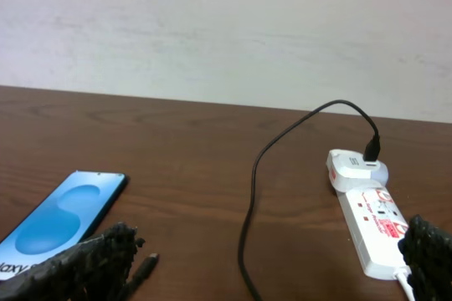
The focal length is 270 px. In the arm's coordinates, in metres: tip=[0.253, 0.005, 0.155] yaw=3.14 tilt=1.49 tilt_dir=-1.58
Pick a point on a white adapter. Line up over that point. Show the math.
White adapter: pixel (359, 176)
Where the gripper would land: below the image
Gap right in the image: about 0.129 m
Gap up in the image: about 0.217 m
Image right, in the arm's axes = (cos(yaw), sin(yaw)) = (cos(3.14), sin(3.14)) = (-1.000, 0.002)
Image up, in the arm's axes = (-sin(yaw), cos(yaw)) = (-0.002, -1.000)
Move = gap right * image right + gap up * image up = 0.129 * (-1.000, 0.002) + 0.217 * (-0.002, -1.000) = (-0.129, -0.217) m
Target = tip + move = (0.253, 0.005) + (-0.129, -0.217) = (0.124, -0.212) m
Distance to move = sqrt((-0.129)^2 + (-0.217)^2) = 0.252 m
Lined up before the move (within 0.02 m)? 0.252 >= 0.02, so no
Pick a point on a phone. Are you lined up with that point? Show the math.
Phone: pixel (63, 221)
Where the gripper would land: below the image
Gap right in the image: about -0.204 m
Gap up in the image: about 0.146 m
Image right, in the arm's axes = (cos(yaw), sin(yaw)) = (cos(3.14), sin(3.14)) = (-1.000, 0.002)
Image up, in the arm's axes = (-sin(yaw), cos(yaw)) = (-0.002, -1.000)
Move = gap right * image right + gap up * image up = -0.204 * (-1.000, 0.002) + 0.146 * (-0.002, -1.000) = (0.204, -0.146) m
Target = tip + move = (0.253, 0.005) + (0.204, -0.146) = (0.457, -0.141) m
Distance to move = sqrt(0.204^2 + (-0.146)^2) = 0.251 m
Lined up (within 0.02 m)? 0.251 >= 0.02, so no
